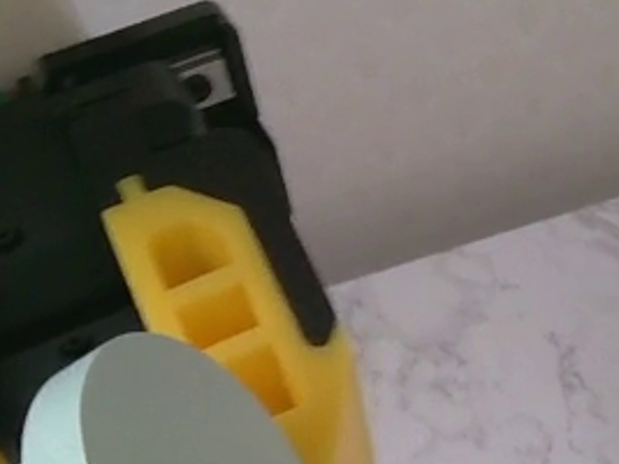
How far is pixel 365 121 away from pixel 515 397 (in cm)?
27.6

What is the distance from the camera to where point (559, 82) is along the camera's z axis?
78.2 cm

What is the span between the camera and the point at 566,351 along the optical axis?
0.628 metres

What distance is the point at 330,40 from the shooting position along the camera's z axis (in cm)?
72.7

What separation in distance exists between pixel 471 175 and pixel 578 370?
252 mm

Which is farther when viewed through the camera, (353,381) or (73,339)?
(73,339)

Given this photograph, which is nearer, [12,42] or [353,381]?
[353,381]

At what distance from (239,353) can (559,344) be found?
0.541 metres

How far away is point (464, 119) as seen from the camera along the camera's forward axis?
78.3 cm

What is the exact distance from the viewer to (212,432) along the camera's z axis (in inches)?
4.13

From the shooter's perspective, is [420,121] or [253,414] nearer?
[253,414]

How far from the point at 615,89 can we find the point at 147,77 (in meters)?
0.711

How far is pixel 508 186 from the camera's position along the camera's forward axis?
827mm

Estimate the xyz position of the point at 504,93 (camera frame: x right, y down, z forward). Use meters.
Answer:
(0.166, -0.116, 0.779)

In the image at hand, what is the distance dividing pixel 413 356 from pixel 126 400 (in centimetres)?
58.4

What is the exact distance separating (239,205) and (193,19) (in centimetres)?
4.4

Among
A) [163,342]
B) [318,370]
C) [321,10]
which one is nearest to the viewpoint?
[163,342]

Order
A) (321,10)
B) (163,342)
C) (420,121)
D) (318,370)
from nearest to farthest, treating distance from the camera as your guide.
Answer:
1. (163,342)
2. (318,370)
3. (321,10)
4. (420,121)

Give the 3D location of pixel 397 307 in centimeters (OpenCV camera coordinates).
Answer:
(7.0, 6.0, 71.9)

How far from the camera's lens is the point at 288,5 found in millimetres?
707

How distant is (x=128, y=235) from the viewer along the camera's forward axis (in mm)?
140

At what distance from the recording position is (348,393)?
0.429 feet

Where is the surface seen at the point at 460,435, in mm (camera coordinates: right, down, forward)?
(99, 133, 587)
